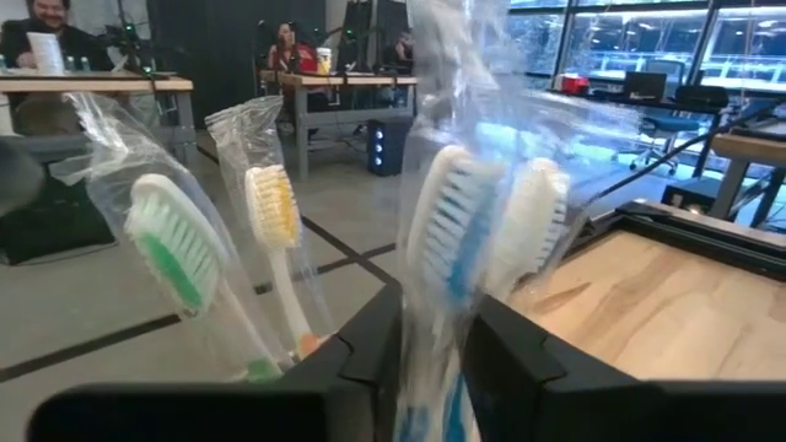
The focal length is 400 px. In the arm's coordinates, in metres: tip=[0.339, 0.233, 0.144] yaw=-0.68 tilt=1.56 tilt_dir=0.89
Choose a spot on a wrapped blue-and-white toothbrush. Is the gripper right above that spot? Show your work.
Wrapped blue-and-white toothbrush: at (448, 227)
Going straight down, the gripper lands: below the image
Error right in the image: about 0.000 m
Error up in the image: about -0.013 m, after correcting for the viewing angle (in raw pixels, the point is above the landing spot)
Image right, in the arm's axes = (cos(yaw), sin(yaw)) = (cos(-0.68), sin(-0.68)) = (0.778, -0.629)
Image up, in the arm's axes = (-sin(yaw), cos(yaw)) = (0.629, 0.778)
Move = error right * image right + error up * image up = 0.000 * (0.778, -0.629) + (-0.013) * (0.629, 0.778) = (-0.008, -0.010) m
Goal = tip + move = (0.339, 0.233) + (-0.008, -0.010) = (0.331, 0.223) m
Length of the move = sqrt((-0.008)^2 + (-0.010)^2) = 0.013 m
Lined up (within 0.02 m)? 0.013 < 0.02, so yes
